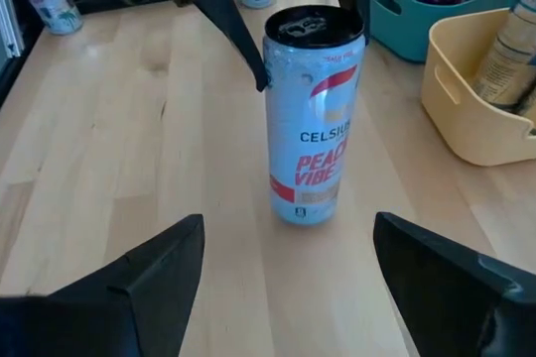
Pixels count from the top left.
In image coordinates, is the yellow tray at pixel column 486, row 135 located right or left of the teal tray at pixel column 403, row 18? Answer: Right
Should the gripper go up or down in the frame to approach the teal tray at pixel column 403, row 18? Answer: Up
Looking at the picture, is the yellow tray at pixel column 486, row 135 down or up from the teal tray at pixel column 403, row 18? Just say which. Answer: Down
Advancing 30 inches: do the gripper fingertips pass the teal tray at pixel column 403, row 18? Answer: Yes
